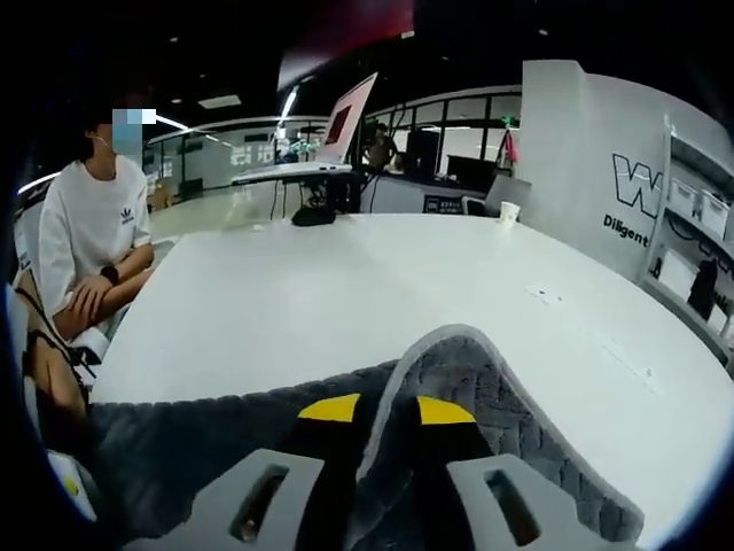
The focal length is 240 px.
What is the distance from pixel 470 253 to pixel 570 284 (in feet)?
0.75

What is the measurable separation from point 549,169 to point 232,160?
19.643 ft

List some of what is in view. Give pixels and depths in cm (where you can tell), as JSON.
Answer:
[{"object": "white counter", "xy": [344, 299], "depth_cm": 26.8}, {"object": "grey towel", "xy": [207, 442], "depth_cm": 9.6}, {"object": "seated person", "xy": [90, 247]}]

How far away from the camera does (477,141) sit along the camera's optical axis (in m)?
3.20

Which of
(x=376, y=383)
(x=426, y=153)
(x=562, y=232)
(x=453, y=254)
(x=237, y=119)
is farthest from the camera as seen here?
(x=237, y=119)

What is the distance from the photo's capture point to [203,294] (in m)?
0.24

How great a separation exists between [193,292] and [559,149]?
283.0 centimetres

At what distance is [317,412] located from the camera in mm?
90

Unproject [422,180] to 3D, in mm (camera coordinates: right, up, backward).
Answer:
(448, 1117, -2336)

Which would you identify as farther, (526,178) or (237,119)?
(237,119)

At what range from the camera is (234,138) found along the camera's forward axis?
13.437ft

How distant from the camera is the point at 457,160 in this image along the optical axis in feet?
10.32

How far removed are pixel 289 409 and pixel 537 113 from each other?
9.883 feet

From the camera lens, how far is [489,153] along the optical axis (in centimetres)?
308.4

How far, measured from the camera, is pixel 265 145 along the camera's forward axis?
452.0cm

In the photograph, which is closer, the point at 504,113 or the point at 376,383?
the point at 376,383

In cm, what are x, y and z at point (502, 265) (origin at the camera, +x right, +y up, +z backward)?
(23.1, 4.1, -41.3)

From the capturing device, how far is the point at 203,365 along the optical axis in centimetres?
15.6
